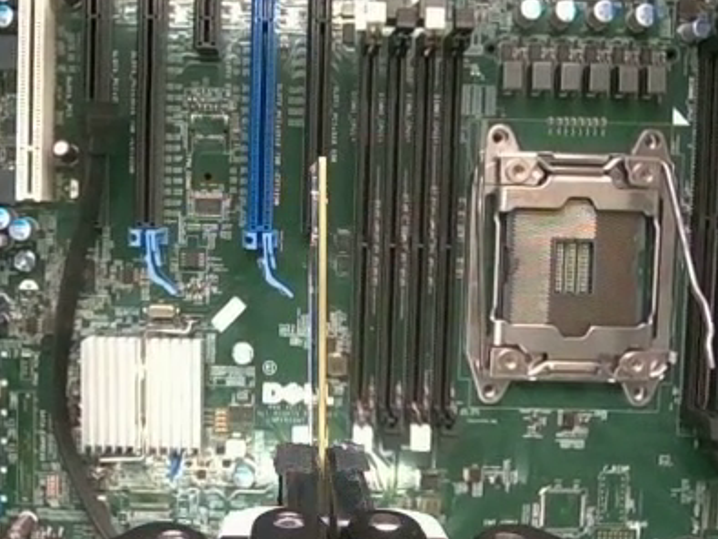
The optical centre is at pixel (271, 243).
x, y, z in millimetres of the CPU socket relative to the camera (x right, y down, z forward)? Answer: (111, -5, 262)
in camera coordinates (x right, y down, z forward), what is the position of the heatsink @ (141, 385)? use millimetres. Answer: (-48, 51, 262)
